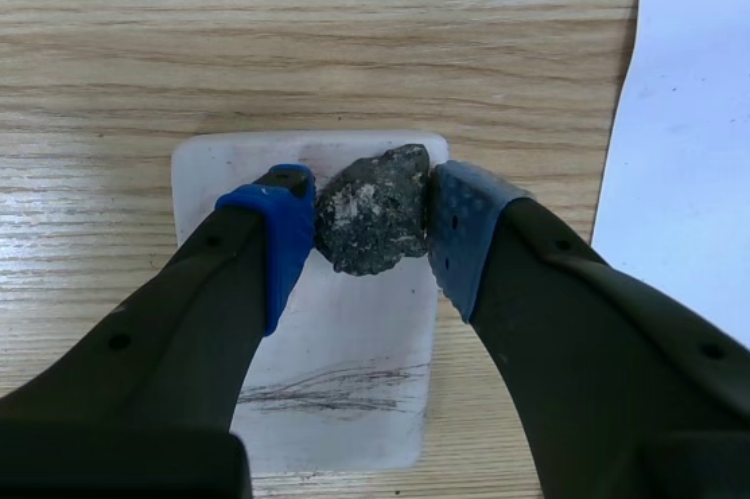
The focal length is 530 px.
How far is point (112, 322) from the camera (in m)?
0.078
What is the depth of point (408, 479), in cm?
17.6
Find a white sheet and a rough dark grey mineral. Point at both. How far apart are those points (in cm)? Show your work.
White sheet: at (673, 213), depth ~ 14.0 cm
Rough dark grey mineral: at (370, 210), depth ~ 13.1 cm
Difference in the image plane ~ 8.2 cm
Depth difference = 14.0 - 13.1 = 0.9 cm
Total distance = sqrt(difference in the image plane**2 + depth difference**2) = sqrt(8.2**2 + 0.9**2) = 8.2 cm
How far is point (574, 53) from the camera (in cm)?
12.4
